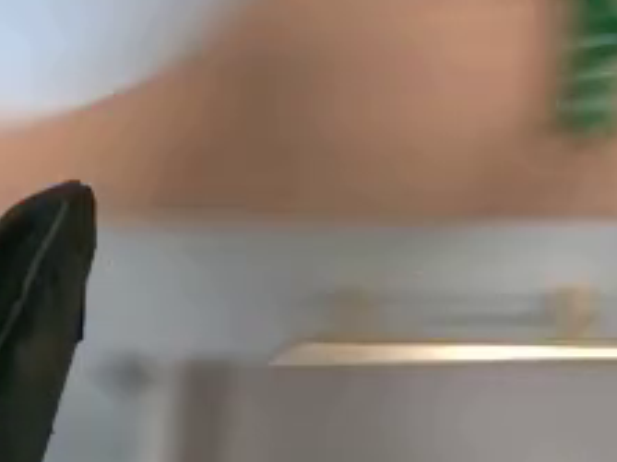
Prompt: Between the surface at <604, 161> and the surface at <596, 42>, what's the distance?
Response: They're about 0.039 meters apart.

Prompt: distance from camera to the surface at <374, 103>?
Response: About 0.278 meters.

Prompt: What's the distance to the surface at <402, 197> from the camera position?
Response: Estimated at 0.265 meters.

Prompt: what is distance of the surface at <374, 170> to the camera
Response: Maybe 0.269 meters.

